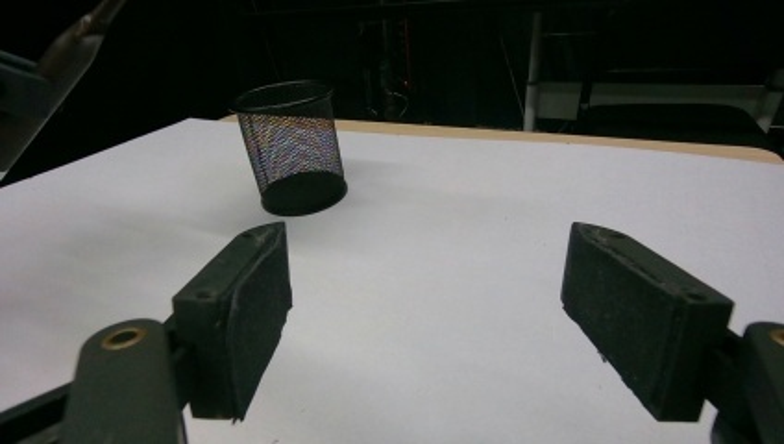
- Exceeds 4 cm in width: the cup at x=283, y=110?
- yes
